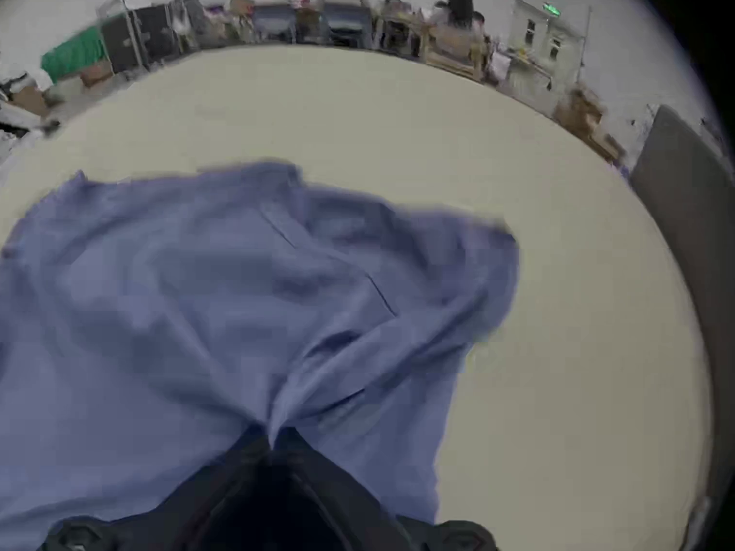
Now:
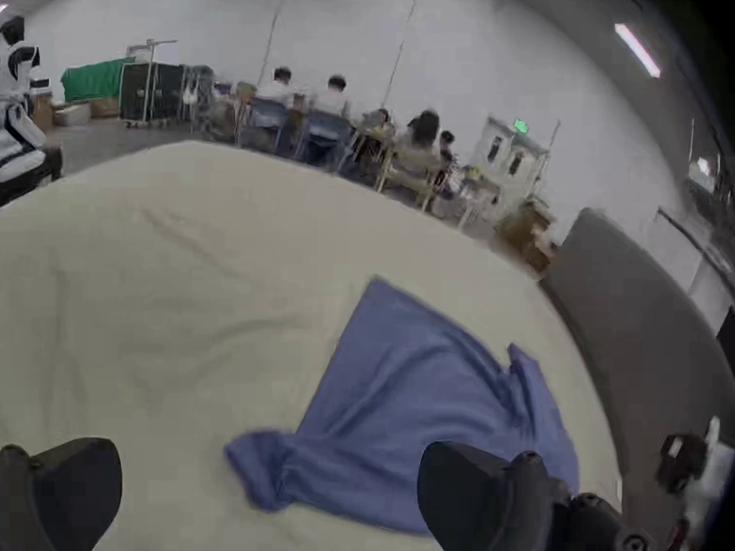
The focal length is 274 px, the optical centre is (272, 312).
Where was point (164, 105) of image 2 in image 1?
[157, 46]
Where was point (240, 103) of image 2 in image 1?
[239, 19]
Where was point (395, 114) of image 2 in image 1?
[413, 0]
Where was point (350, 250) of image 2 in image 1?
[463, 130]
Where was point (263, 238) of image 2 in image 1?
[350, 120]
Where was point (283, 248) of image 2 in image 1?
[385, 129]
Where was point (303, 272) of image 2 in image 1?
[431, 159]
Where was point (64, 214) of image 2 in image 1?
[57, 167]
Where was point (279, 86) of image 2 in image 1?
out of view
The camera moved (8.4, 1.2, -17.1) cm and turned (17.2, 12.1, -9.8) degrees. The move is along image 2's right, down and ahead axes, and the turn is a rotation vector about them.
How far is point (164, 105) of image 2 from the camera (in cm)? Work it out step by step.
Same point in image 1: (157, 46)
Lens distortion: too large to triangulate
Depth by eye ~ 382.9 cm
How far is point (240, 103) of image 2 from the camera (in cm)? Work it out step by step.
Same point in image 1: (239, 19)
Lens distortion: too large to triangulate
Depth by eye ~ 326.3 cm
